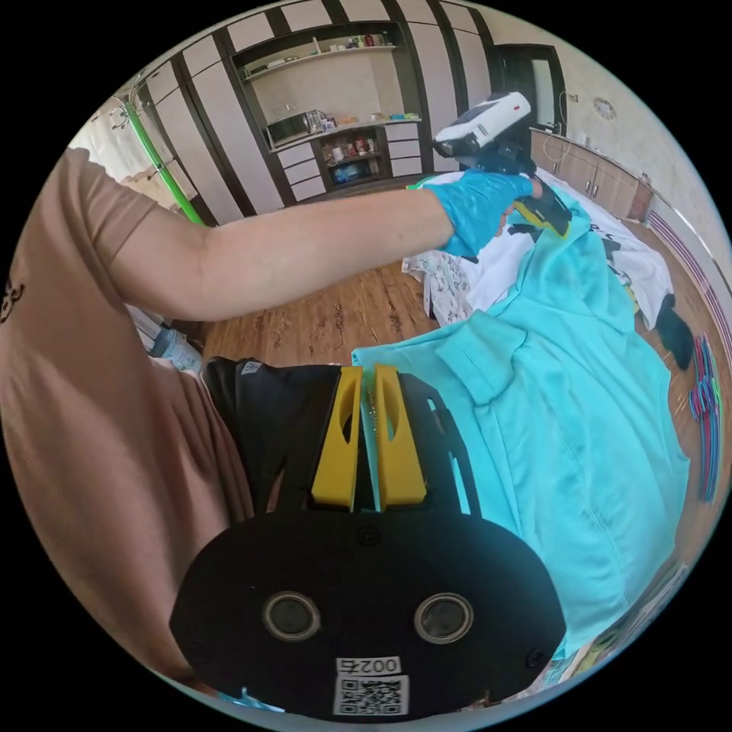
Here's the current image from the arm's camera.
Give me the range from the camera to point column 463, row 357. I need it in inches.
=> Point column 463, row 357 sits about 8.9 inches away.
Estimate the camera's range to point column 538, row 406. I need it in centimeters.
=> Depth: 19.4 centimeters.
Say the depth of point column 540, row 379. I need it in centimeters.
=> The camera is 20.5 centimeters from point column 540, row 379.
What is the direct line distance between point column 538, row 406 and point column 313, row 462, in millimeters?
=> Roughly 247 millimeters in a straight line.
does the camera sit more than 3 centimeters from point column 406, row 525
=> yes
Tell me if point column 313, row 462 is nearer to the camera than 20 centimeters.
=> yes
